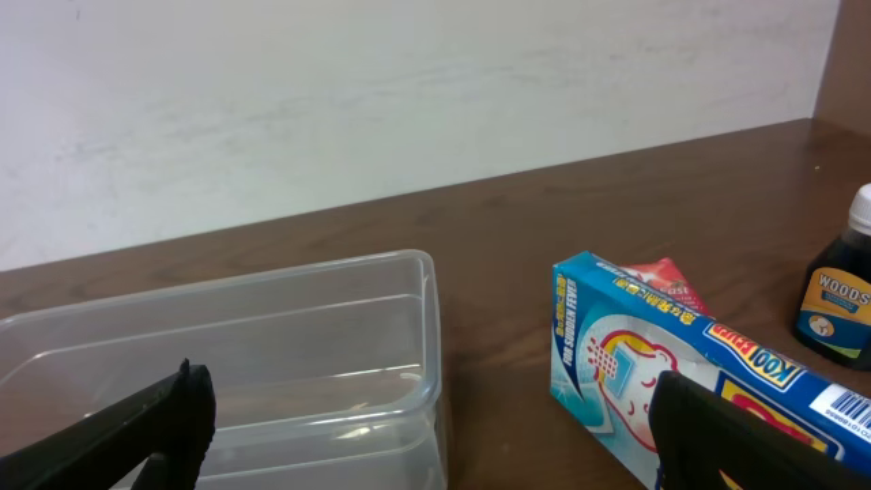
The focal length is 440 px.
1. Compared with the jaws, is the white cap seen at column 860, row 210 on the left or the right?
right
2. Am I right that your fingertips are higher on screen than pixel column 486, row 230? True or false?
false
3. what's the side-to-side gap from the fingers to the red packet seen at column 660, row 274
6.7 inches to the right
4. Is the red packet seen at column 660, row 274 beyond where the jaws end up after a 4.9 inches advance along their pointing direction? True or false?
true
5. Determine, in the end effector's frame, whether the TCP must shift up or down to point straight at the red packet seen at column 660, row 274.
down
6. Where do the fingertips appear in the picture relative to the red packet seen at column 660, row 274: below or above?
below
